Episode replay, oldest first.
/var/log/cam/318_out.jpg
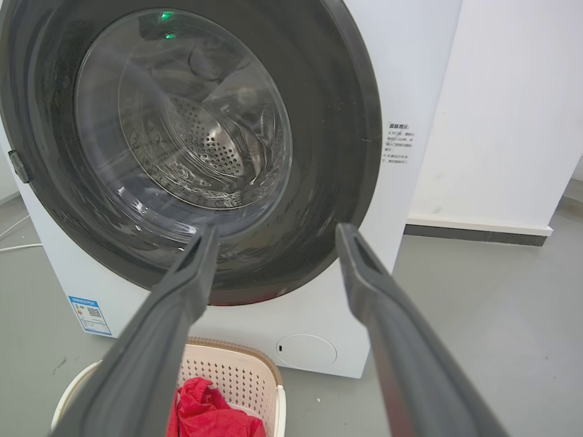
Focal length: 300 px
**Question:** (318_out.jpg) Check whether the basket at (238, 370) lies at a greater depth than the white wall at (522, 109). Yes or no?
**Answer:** no

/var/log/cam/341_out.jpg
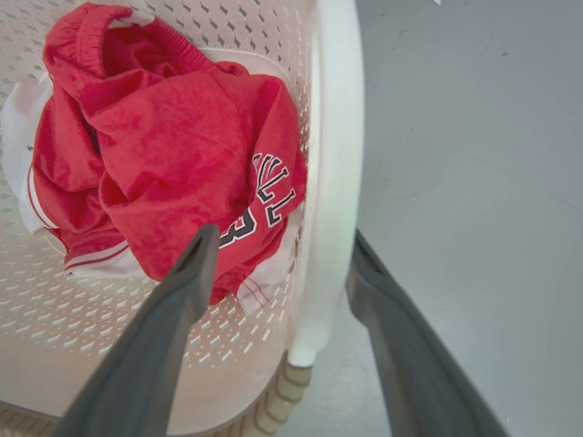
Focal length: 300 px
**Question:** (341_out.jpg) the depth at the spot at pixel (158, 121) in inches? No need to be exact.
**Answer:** 7

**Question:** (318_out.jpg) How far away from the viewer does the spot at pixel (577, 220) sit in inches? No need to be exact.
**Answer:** 48

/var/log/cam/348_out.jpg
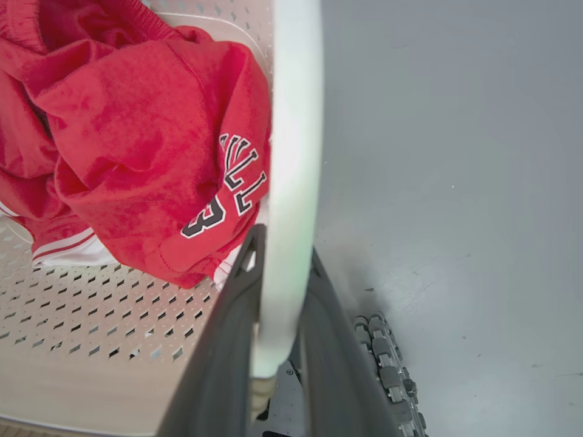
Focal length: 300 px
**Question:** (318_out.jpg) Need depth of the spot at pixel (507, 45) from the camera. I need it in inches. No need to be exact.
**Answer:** 30

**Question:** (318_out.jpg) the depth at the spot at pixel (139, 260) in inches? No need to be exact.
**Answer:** 18

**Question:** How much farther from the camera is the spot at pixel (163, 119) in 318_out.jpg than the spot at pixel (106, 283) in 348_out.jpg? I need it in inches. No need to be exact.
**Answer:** 8

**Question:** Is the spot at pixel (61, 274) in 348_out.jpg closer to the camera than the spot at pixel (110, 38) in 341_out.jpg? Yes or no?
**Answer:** no

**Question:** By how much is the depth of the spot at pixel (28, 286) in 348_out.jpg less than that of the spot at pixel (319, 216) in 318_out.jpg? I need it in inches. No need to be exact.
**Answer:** 6

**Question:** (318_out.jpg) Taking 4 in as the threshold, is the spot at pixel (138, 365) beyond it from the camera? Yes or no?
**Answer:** no

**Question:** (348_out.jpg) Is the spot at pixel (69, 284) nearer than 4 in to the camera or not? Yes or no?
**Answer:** no

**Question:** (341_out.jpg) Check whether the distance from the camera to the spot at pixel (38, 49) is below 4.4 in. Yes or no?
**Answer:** no

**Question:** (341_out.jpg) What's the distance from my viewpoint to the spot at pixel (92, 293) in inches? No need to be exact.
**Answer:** 9

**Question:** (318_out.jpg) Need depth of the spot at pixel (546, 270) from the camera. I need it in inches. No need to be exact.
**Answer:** 37

